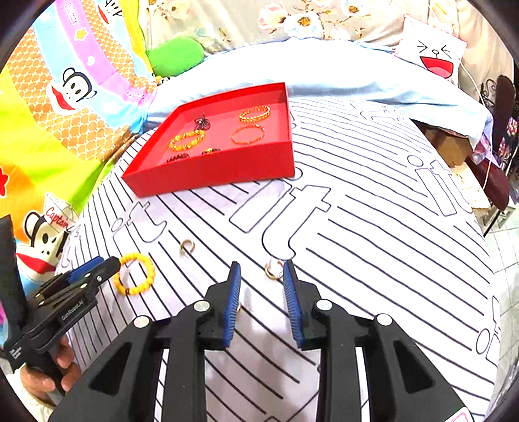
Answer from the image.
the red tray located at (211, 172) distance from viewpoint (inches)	8.9
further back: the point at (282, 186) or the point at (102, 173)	point at (102, 173)
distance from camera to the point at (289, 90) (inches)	16.6
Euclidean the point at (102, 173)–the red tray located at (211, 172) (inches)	15.3
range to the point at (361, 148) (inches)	9.3
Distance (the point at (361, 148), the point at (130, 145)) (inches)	22.7
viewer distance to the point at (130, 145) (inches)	18.4
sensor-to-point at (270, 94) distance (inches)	13.8
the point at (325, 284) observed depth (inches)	5.9
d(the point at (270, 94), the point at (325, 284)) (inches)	14.3
